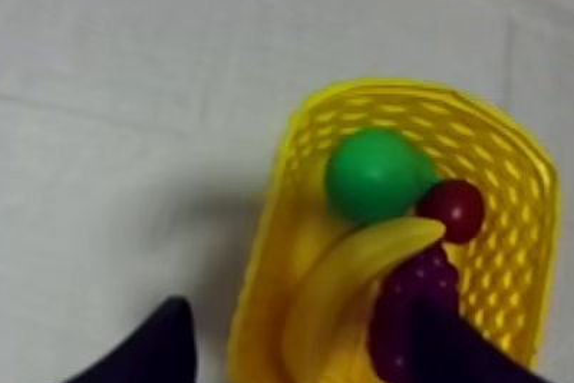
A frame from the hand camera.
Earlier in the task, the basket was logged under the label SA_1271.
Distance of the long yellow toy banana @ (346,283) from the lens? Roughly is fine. 34cm.
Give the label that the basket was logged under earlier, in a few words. SA_1271
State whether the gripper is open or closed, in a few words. It is open.
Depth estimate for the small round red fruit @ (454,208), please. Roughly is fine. 37cm.
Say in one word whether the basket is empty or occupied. Occupied
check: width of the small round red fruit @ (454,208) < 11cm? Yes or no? Yes.
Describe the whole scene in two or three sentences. A yellow plastic basket with lattice walls sits on a pale surface. Inside it are a banana, a green rounded fruit, a small dark red fruit and a bumpy purple bunch that looks like grapes. Two dark gripper fingers reach in from the bottom edge of the photo.
